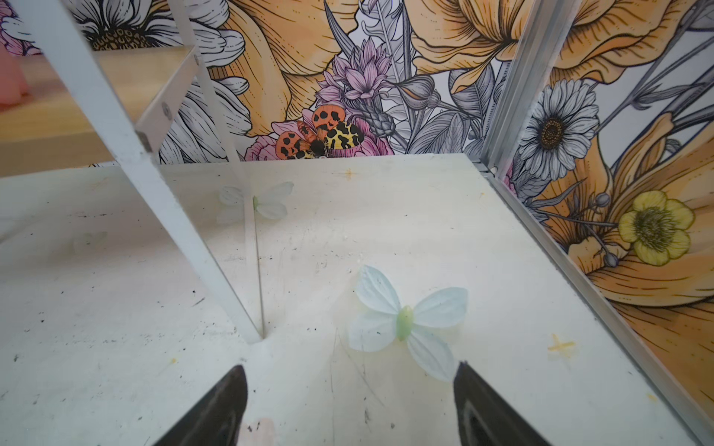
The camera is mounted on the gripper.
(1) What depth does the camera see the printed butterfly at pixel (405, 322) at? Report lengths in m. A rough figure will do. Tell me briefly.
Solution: In this image, the depth of the printed butterfly at pixel (405, 322) is roughly 0.22 m.
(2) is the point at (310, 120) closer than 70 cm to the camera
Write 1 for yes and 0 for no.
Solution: 1
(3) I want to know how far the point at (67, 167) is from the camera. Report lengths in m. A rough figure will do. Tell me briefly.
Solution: From the lens, the point at (67, 167) is about 0.10 m away.
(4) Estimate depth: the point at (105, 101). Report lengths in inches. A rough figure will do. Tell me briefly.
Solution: The point at (105, 101) lies at roughly 3 in from the camera.
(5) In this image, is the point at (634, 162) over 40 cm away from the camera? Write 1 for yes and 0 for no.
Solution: 0
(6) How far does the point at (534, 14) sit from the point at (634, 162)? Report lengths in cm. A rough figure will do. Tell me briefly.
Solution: The distance separating the point at (634, 162) and the point at (534, 14) is roughly 22 cm.
